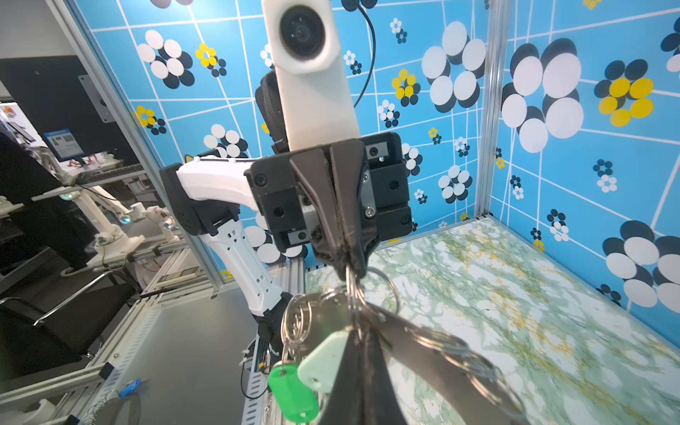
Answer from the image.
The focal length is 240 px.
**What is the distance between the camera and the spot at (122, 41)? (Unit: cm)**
It's roughly 54.6 centimetres from the lens.

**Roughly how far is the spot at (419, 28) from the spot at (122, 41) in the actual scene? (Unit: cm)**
Estimated: 73.0 centimetres.

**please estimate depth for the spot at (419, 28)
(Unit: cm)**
I'd estimate 66.7 centimetres.

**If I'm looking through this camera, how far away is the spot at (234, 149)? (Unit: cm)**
69.2 centimetres from the camera.

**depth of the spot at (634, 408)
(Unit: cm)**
39.4 centimetres, roughly.

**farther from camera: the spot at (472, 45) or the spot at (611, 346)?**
Looks like the spot at (472, 45).

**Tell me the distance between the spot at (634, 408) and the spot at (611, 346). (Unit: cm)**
Around 10.7 centimetres, point to point.

